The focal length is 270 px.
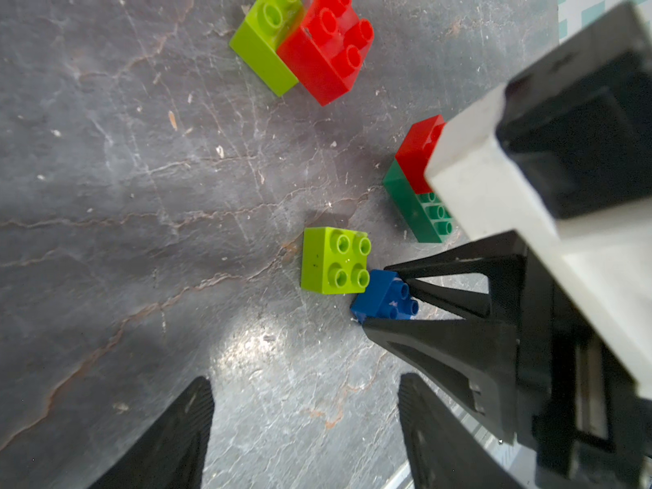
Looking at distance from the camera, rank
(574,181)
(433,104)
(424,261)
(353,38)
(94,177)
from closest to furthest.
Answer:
1. (574,181)
2. (94,177)
3. (353,38)
4. (424,261)
5. (433,104)

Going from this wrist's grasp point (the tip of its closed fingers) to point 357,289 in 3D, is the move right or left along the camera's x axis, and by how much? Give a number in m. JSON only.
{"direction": "right", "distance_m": 0.025}

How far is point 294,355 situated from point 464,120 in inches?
4.92

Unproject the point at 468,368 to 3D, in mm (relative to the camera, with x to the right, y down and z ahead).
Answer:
(55, 46, 113)

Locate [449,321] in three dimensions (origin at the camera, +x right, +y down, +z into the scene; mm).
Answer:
(53, 32, 126)

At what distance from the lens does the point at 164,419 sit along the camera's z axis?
0.070 meters

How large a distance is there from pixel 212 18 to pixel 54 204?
0.319 feet

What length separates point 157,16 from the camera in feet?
0.334

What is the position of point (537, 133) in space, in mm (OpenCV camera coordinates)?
(46, -23, 63)

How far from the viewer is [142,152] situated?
99 mm

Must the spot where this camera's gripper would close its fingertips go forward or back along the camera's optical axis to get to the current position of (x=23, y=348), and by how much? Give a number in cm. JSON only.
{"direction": "back", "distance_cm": 1.8}

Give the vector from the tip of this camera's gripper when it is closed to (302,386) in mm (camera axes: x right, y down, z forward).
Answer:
(-5, 25, 55)

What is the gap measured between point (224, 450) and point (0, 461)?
75 mm

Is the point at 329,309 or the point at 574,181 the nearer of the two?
the point at 574,181

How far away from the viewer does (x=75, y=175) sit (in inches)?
3.39

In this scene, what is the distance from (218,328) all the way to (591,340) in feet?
0.467

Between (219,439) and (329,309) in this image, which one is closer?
(219,439)

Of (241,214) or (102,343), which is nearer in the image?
(102,343)

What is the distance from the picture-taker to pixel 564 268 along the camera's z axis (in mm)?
79

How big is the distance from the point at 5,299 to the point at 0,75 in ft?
0.212

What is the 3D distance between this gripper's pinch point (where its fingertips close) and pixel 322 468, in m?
0.097

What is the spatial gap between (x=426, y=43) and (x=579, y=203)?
224 millimetres

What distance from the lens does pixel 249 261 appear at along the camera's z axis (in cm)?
12.9

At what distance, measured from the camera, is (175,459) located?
69mm

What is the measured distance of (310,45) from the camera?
0.108 meters

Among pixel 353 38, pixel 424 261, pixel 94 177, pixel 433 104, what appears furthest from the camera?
pixel 433 104

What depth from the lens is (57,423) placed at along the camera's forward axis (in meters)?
0.084
